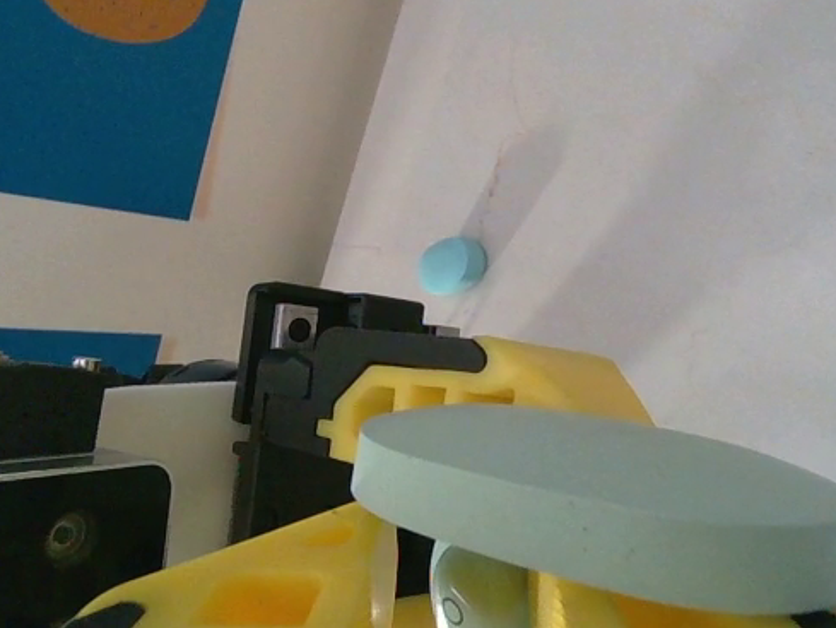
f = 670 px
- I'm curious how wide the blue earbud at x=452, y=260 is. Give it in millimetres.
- 56 millimetres or so.
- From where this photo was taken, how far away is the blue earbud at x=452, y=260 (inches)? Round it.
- Maybe 21 inches.
